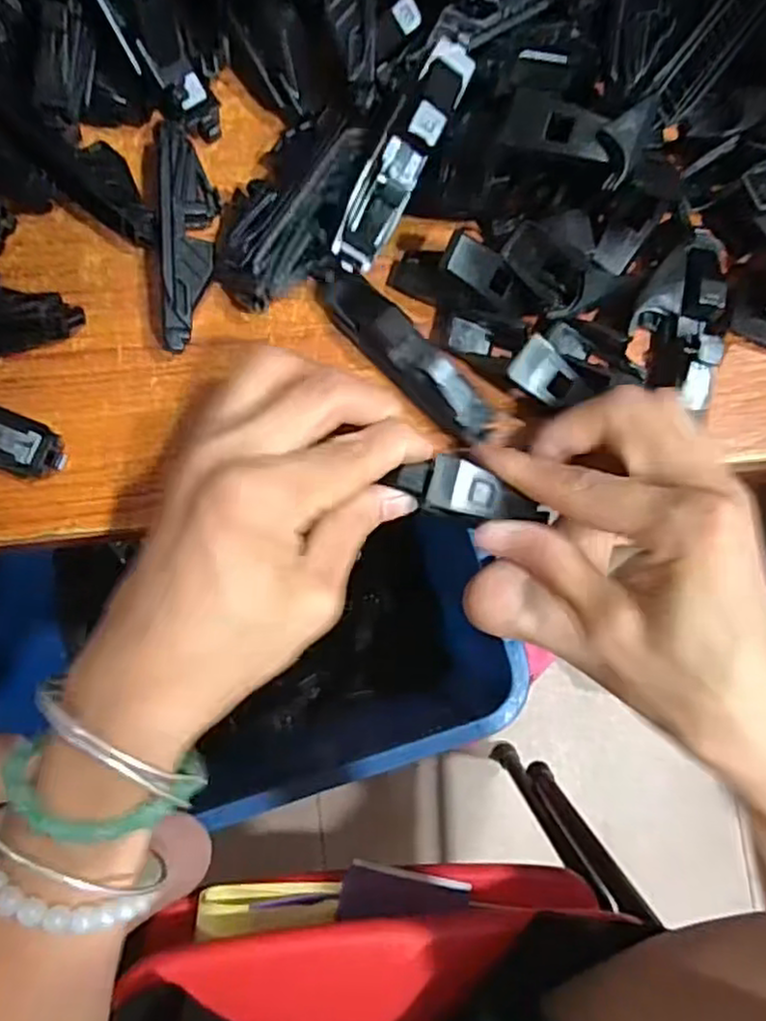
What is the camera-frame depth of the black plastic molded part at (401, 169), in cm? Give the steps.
Edges: (458, 42), (344, 267)
Physical span parallel to the image plane ≈ 8.4 cm
Span in the image = √((458 − 344)² + (267 − 42)²) = 252 px
Focal length ≈ 700 px
Distance = focal length × physical span / span in the image = 700 × 8.4 / 252 = 23.3 cm
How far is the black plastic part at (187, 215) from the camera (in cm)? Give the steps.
Edges: (178, 123), (178, 353)
Physical span parallel to the image plane ≈ 7.9 cm
Span in the image = 353 − 123 = 230 px
Distance = focal length × physical span / span in the image = 700 × 7.9 / 230 = 24.0 cm
